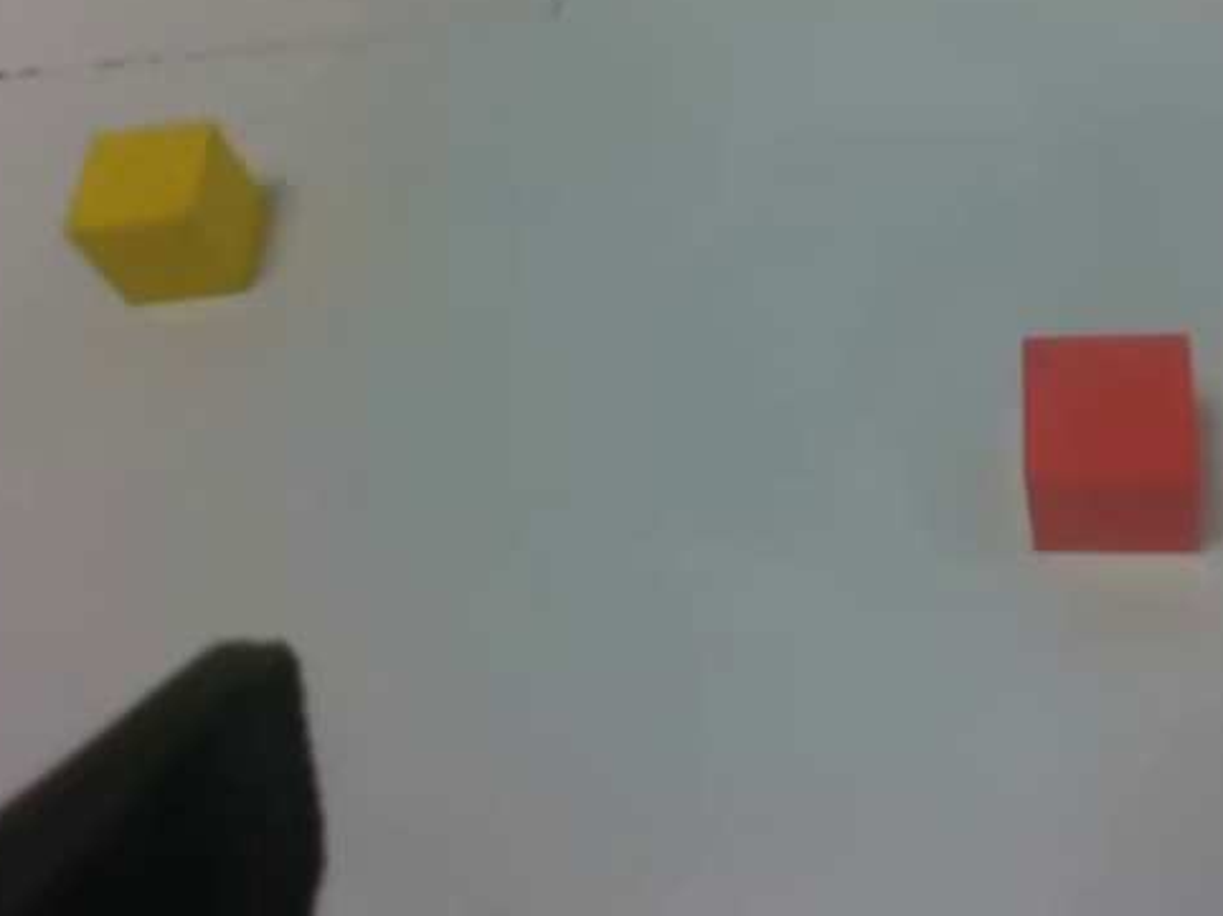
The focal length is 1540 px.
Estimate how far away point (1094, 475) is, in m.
0.359
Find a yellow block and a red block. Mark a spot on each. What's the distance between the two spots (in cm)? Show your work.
Yellow block: pixel (168, 214), depth ≈ 45.9 cm
Red block: pixel (1110, 440), depth ≈ 36.3 cm
Difference across the image ≈ 26.4 cm
Depth difference = 45.9 − 36.3 = 9.6 cm
Distance = √(difference across the image² + depth difference²) = √(26.4² + 9.6²) = 28.1 cm
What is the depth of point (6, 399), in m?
0.471
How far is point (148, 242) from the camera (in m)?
0.465
